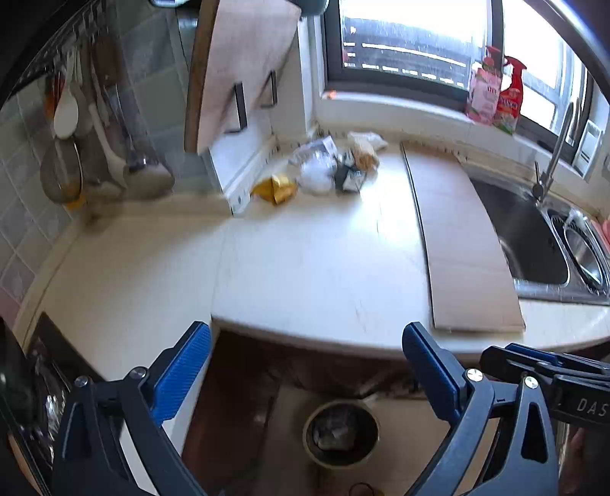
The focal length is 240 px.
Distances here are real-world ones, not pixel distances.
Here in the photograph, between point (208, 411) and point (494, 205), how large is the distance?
2.719 ft

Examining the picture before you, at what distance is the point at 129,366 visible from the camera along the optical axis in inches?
8.97

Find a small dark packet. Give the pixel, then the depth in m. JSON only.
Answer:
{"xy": [349, 177], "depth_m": 0.374}

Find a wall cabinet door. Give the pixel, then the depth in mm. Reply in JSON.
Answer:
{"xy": [244, 69], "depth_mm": 236}

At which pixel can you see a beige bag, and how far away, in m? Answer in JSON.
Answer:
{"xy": [365, 151], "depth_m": 0.428}

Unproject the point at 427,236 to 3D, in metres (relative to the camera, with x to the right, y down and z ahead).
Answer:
(0.188, -0.032, 0.321)

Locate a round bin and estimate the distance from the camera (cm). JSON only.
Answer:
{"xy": [340, 432], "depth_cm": 66.7}

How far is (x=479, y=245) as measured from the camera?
303 mm

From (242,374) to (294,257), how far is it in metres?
0.301

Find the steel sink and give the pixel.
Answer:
[534,237]

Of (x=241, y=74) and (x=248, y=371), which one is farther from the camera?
(x=248, y=371)

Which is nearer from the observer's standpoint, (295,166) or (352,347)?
(352,347)

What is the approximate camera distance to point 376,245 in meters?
0.326

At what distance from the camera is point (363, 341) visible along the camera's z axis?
24.2 cm

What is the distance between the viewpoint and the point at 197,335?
96 mm

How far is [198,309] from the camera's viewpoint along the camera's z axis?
0.281 metres

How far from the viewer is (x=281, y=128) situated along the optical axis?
510mm

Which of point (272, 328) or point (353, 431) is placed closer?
point (272, 328)

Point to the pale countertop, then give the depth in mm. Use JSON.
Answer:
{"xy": [305, 267], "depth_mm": 311}

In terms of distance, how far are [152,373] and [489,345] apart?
330mm

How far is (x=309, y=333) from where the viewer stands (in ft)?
0.833

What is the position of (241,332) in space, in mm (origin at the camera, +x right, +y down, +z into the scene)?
(-80, 95, 283)

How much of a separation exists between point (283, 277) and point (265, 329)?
0.073 m
